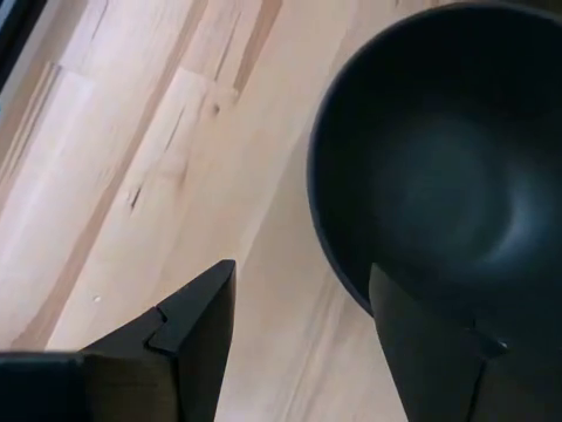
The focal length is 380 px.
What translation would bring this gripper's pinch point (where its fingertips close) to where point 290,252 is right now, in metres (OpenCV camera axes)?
(-0.003, 0.004, 0.115)

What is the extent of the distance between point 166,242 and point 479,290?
0.176m

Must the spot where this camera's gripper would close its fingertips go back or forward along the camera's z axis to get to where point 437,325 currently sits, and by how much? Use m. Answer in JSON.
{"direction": "back", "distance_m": 0.040}

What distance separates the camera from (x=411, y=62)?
0.183 m

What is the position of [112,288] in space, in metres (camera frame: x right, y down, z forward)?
(-0.100, 0.046, 0.222)

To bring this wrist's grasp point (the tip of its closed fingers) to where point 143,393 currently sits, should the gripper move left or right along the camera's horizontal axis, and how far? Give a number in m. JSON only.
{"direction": "left", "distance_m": 0.027}

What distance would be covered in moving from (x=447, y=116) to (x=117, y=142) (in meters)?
0.195

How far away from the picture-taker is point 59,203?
0.227 meters

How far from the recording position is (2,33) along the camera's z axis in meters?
0.226

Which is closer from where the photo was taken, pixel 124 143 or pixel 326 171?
pixel 326 171

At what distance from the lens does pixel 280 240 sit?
22.5 centimetres

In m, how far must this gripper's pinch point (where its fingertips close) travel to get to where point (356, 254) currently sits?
0.085

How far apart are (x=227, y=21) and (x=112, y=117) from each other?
0.309 feet

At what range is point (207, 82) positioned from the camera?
23.6 centimetres

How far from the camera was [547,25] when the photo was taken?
0.543 ft

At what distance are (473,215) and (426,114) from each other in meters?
0.063

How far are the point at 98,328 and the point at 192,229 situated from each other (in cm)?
8.0

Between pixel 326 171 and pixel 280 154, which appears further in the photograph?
pixel 280 154

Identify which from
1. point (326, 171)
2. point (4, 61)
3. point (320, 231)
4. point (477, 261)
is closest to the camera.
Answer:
point (320, 231)

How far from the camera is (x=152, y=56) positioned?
0.780 feet

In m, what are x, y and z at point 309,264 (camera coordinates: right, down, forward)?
(0.017, 0.031, 0.224)

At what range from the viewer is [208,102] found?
235 mm

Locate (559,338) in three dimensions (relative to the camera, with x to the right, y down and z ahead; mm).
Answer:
(114, 52, 155)

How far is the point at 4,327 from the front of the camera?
21.9cm

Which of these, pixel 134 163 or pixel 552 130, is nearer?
pixel 552 130

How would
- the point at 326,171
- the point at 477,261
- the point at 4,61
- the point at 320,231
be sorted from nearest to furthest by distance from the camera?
the point at 320,231
the point at 326,171
the point at 477,261
the point at 4,61

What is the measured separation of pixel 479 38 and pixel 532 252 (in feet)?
0.364
